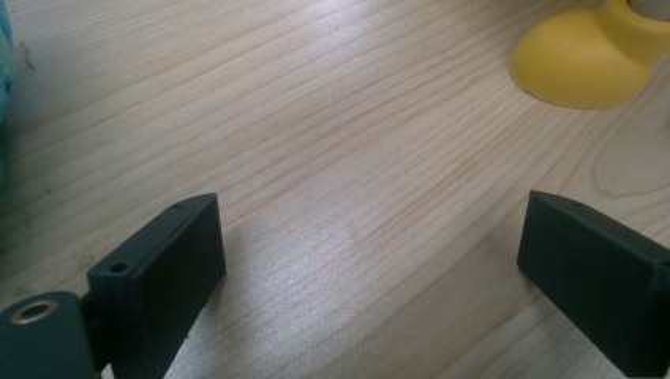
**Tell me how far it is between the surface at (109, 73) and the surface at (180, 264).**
109 mm

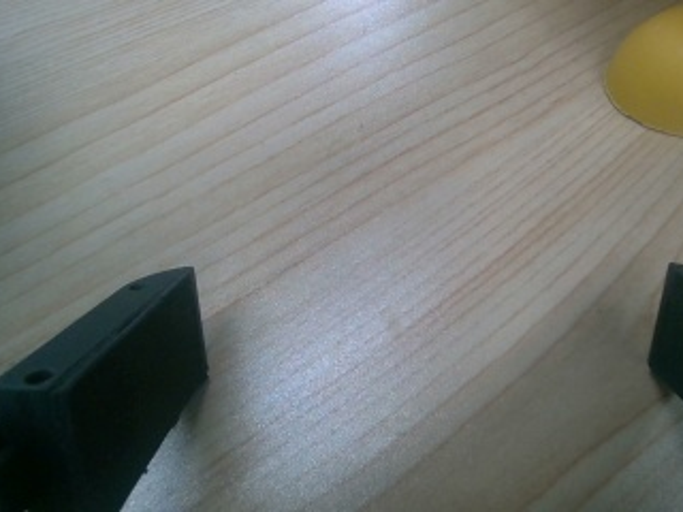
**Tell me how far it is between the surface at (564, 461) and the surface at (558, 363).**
19 mm

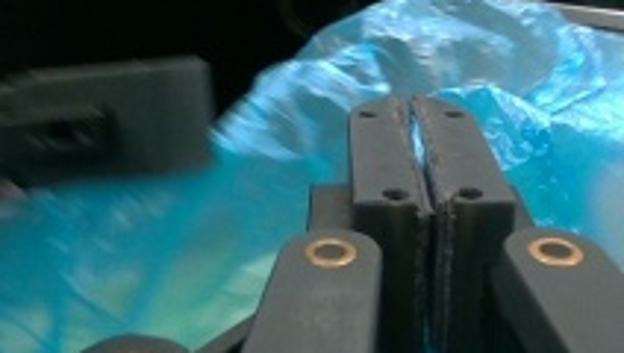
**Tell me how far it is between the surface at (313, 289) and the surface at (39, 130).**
95 mm

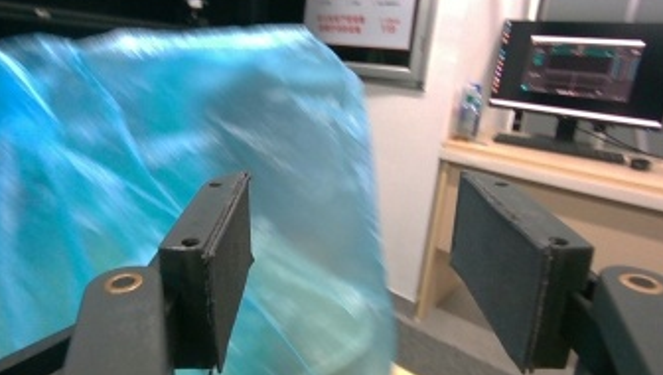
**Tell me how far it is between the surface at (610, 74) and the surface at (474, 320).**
1058 mm

